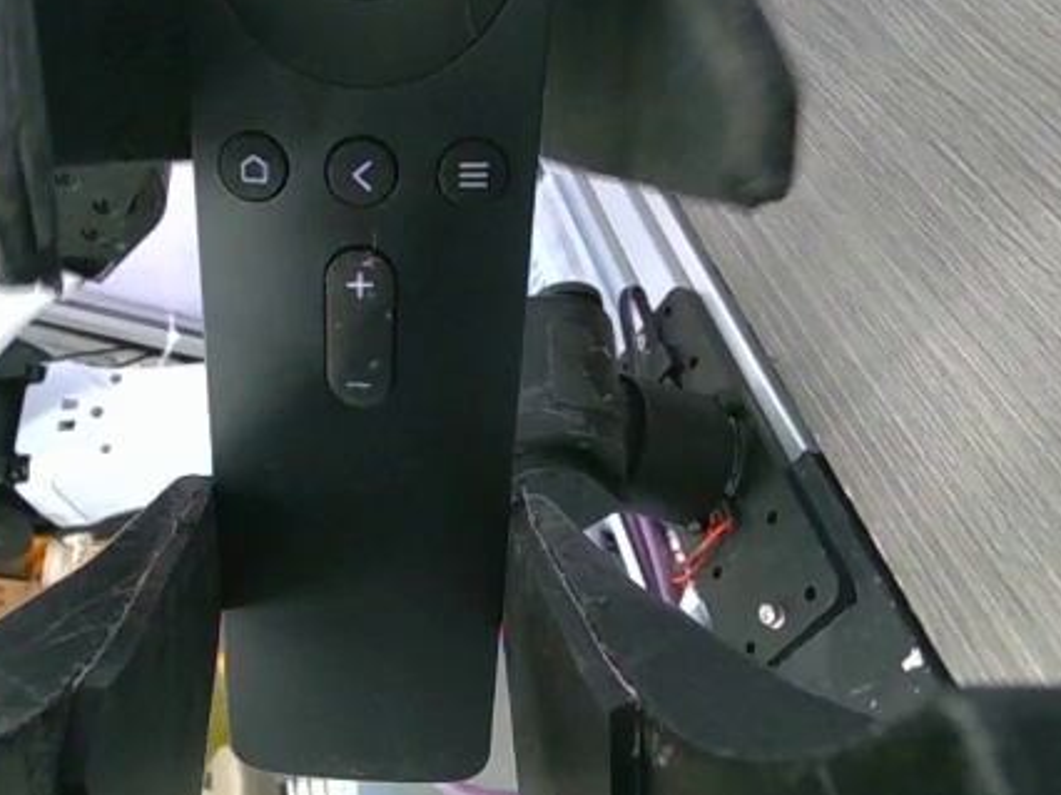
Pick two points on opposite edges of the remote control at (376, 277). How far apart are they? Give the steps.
True size ≈ 3.7 cm
Edges: (202, 277), (526, 277)
Apparent size = 526 − 202 = 324 px
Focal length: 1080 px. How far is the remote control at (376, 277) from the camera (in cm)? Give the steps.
Depth = focal length × true size / apparent size = 1080 × 3.7 / 324 = 12.3 cm
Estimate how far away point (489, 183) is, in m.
0.116
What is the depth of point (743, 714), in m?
0.067
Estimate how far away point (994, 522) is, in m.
0.378
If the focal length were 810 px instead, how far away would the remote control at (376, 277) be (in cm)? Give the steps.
Depth = focal length × true size / apparent size = 810 × 3.7 / 324 = 9.2 cm
